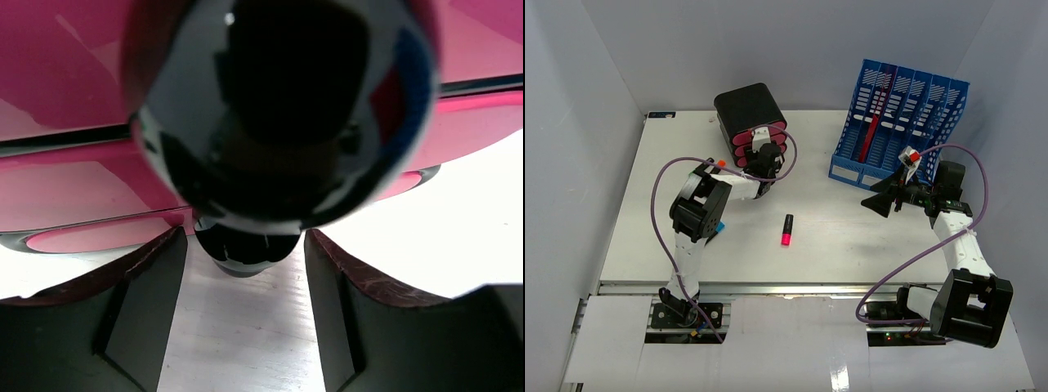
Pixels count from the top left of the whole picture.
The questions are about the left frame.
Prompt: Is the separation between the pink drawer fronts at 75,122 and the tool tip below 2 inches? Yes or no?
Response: no

